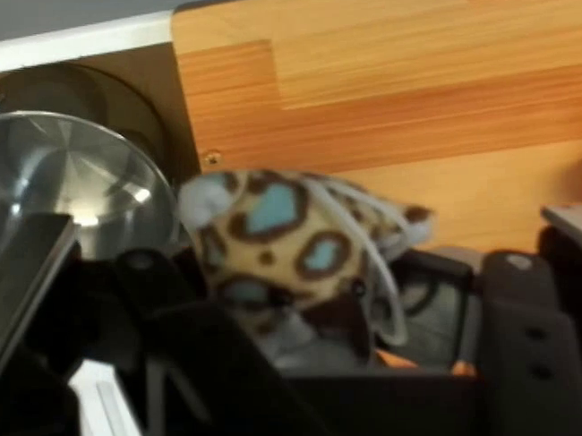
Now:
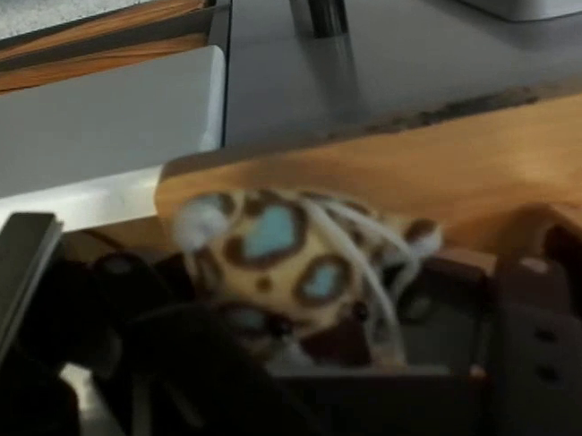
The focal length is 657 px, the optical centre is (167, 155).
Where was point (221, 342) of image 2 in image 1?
on the gripper
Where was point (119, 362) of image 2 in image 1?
on the gripper
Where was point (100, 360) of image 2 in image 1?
on the gripper
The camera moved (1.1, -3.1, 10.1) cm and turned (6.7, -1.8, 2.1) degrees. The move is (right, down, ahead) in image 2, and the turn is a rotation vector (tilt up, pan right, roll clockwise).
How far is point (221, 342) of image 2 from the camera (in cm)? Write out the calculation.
Same point in image 1: it moves with the camera, so can't triangulate
Depth by eye ≈ 9.2 cm
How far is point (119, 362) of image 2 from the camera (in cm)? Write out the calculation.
Same point in image 1: it moves with the camera, so can't triangulate
Depth by eye ≈ 11.9 cm
